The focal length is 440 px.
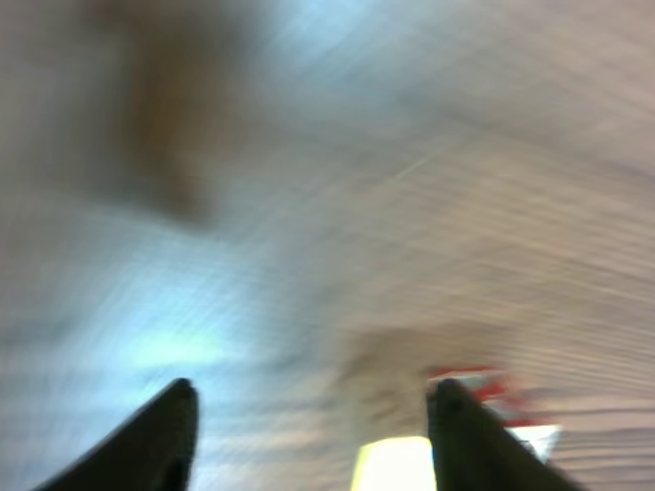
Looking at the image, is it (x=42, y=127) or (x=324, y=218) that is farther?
(x=324, y=218)

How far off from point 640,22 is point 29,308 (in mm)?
186

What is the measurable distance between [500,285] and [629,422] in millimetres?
109

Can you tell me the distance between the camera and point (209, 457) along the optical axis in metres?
0.154

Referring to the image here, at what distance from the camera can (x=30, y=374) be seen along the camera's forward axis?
0.127 m

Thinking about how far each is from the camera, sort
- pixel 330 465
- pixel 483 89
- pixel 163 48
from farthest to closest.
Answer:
pixel 330 465 > pixel 483 89 > pixel 163 48

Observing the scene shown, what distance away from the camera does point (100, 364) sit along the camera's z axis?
0.130m

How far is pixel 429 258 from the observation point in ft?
0.459

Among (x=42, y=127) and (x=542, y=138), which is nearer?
(x=42, y=127)

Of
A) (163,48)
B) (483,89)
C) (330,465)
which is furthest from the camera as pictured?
(330,465)

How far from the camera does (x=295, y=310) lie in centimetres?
13.7

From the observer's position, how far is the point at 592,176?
0.141m

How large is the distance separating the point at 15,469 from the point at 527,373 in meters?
0.182

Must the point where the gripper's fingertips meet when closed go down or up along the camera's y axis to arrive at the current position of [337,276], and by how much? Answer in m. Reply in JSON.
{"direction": "up", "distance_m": 0.025}

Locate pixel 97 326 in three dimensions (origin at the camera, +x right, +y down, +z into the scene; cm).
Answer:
(-6.7, 2.4, 12.5)

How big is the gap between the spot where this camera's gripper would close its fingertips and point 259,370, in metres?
0.052

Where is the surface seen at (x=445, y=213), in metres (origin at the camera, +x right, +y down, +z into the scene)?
(0.035, -0.010, 0.135)

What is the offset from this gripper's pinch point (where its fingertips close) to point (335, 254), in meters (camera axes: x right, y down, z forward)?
(0.007, -0.031, 0.037)

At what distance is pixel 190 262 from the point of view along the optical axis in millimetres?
123

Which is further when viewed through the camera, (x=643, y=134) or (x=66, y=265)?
(x=643, y=134)

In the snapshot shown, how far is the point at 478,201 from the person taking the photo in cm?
13.5

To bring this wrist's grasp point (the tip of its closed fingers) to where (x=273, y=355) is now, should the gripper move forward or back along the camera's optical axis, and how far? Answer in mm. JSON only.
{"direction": "forward", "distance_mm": 47}

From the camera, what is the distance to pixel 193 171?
114 millimetres

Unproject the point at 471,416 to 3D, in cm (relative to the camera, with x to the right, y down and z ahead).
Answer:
(2.4, 2.9, 7.6)

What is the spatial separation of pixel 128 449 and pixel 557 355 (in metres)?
0.158

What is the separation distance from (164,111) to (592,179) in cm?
12.8

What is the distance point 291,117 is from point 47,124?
0.192 feet
